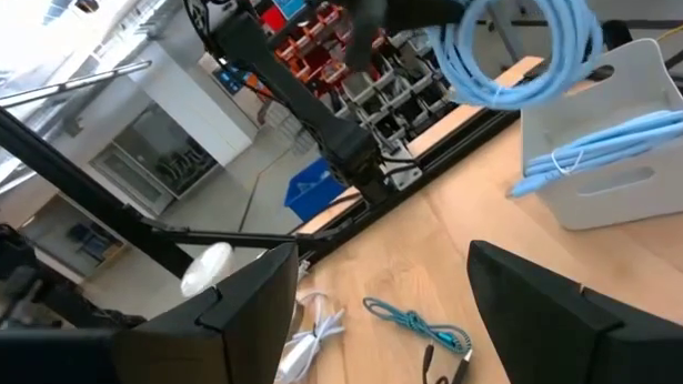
[request] Range to the surface at <410, 115>, in feet? Just the number.
[reply] 7.5
[request] Checking: how far is the surface at <410, 115> from the surface at <531, 26>, in feet? Just the number.
[reply] 5.3
[request] Which has the lower depth value, the surface at <56, 135> or the surface at <596, 9>?
[reply] surface at <596, 9>
